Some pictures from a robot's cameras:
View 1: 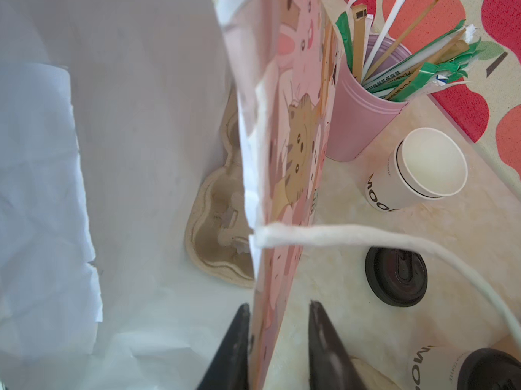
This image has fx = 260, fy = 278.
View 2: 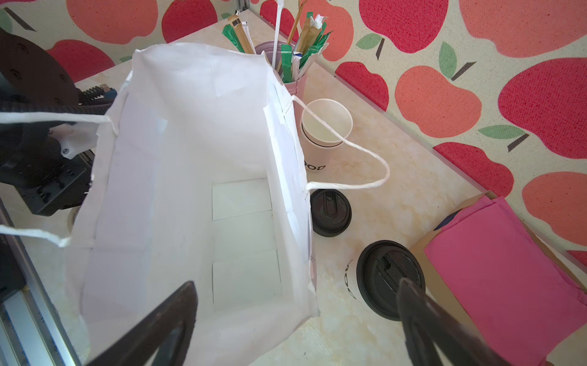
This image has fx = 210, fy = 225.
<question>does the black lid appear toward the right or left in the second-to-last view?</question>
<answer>right</answer>
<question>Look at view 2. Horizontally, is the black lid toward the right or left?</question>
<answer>right</answer>
